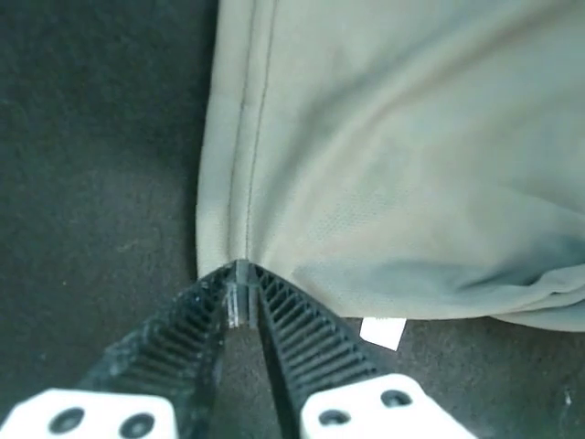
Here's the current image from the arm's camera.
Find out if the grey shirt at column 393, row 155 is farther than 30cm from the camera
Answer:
No.
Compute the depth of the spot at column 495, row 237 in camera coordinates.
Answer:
15.5cm, roughly.
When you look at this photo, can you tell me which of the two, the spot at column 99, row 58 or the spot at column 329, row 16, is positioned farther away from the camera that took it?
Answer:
the spot at column 99, row 58
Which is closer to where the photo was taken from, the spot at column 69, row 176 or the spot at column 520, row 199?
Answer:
The spot at column 520, row 199 is the nearer one.
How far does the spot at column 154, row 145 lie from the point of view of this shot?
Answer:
About 18.1cm.
